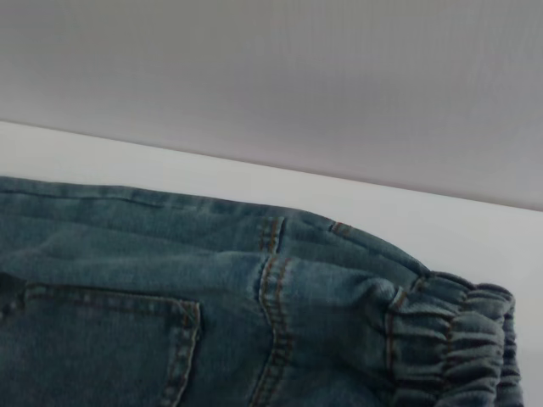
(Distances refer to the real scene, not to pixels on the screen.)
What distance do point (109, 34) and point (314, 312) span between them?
200mm

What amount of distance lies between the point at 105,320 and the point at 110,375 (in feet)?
0.10

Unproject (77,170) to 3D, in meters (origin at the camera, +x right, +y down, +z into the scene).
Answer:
(-0.141, -0.024, 0.365)

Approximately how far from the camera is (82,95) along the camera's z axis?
35.8 centimetres

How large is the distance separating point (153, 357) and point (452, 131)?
0.21 m

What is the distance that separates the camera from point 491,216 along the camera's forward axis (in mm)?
313

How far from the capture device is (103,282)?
0.972 ft

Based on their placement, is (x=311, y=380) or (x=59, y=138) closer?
(x=311, y=380)

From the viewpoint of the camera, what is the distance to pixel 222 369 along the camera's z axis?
0.27m

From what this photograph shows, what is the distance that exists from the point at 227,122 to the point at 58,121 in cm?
14.1

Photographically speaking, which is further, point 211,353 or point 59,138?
point 59,138

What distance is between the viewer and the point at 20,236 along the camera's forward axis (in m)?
0.33

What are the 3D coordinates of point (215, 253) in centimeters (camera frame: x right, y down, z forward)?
(-3.6, 2.9, 30.0)

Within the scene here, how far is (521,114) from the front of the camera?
274 mm

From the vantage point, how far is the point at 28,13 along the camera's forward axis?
0.31 metres

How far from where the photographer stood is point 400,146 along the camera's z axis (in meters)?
0.31

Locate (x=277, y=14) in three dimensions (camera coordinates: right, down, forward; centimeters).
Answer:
(0.0, -9.7, 26.4)

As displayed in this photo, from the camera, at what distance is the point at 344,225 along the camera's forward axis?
0.31 meters

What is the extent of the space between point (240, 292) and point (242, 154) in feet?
0.38

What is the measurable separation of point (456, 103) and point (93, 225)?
23.0 centimetres
